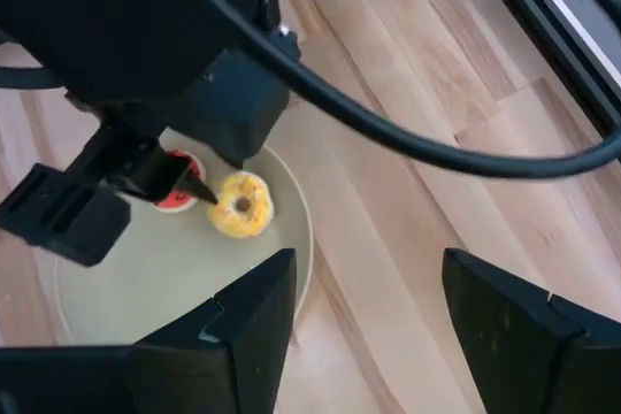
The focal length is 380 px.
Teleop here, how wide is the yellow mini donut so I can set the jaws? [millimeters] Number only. 44
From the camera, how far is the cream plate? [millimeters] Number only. 294
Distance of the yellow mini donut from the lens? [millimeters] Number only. 280
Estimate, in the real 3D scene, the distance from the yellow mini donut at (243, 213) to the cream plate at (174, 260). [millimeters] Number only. 70
